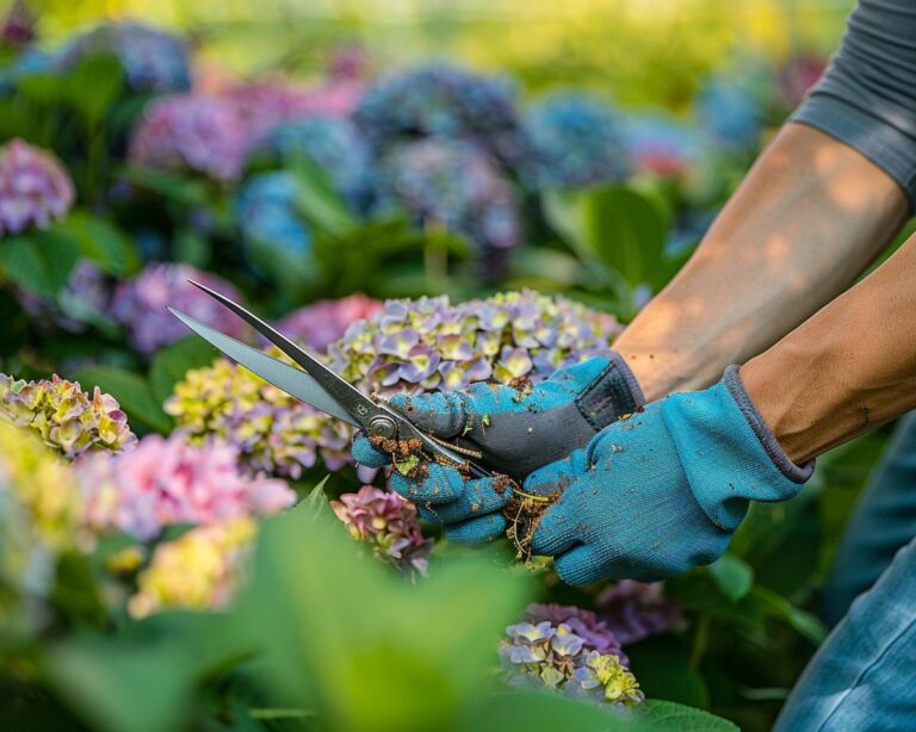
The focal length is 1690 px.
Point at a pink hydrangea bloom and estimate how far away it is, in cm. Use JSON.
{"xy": [174, 488], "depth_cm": 94.6}
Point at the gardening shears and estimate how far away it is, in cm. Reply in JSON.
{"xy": [323, 388], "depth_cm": 117.8}
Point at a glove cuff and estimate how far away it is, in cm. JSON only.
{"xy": [763, 429], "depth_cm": 115.2}
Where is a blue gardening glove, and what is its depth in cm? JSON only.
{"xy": [506, 439], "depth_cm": 122.1}
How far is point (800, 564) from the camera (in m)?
1.73
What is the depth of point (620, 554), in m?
1.17
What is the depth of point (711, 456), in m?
1.16
